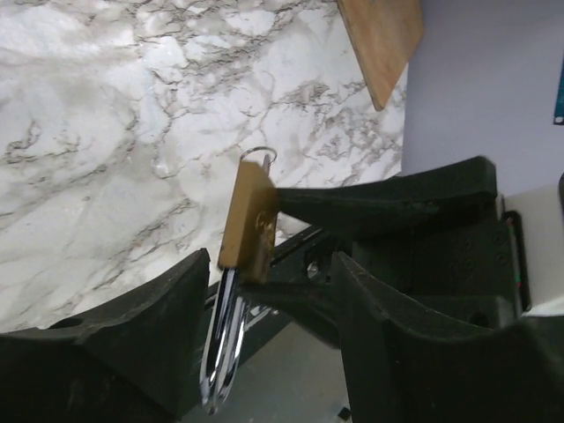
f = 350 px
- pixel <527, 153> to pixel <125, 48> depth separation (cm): 37
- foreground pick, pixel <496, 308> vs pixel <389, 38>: pixel <496, 308>
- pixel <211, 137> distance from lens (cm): 38
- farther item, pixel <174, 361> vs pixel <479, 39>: pixel <479, 39>
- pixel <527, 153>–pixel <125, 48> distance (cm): 71
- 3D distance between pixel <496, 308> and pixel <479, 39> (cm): 69
